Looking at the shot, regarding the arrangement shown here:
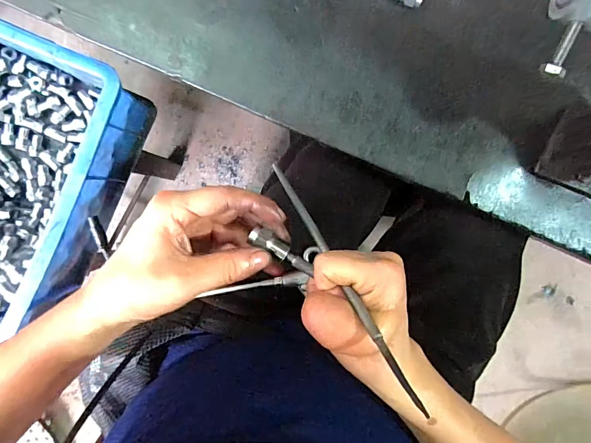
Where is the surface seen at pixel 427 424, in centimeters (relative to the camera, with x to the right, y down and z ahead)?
(8.9, 13.6, 26.0)

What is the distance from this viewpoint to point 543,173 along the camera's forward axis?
31.2 centimetres

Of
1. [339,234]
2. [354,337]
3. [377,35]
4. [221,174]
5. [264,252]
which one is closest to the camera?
[354,337]

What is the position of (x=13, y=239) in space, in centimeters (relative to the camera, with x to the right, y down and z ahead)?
(-34.6, 2.1, 47.6)

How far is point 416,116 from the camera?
1.020 feet

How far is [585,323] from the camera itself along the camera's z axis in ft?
2.986

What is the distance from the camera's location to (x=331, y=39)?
0.308 metres

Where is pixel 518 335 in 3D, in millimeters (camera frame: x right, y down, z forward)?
(555, 282, 941)

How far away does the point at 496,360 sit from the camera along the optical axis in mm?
966

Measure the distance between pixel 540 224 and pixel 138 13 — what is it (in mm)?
383

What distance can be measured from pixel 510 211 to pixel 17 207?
582 mm

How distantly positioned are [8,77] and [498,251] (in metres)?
0.621

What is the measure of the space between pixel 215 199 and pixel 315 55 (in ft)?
0.522

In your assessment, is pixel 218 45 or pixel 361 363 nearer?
pixel 361 363

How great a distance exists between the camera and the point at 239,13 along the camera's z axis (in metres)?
0.311

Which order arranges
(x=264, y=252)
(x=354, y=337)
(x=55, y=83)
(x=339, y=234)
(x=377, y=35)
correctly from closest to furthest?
(x=354, y=337) → (x=264, y=252) → (x=377, y=35) → (x=339, y=234) → (x=55, y=83)

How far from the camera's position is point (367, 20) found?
30.8cm

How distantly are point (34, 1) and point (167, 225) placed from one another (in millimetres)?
245

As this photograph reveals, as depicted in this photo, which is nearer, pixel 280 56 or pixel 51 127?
pixel 280 56

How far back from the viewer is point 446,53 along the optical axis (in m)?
0.310

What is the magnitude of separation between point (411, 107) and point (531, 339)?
2.861ft

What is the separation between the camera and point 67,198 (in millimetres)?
397

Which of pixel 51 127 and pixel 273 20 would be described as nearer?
pixel 273 20
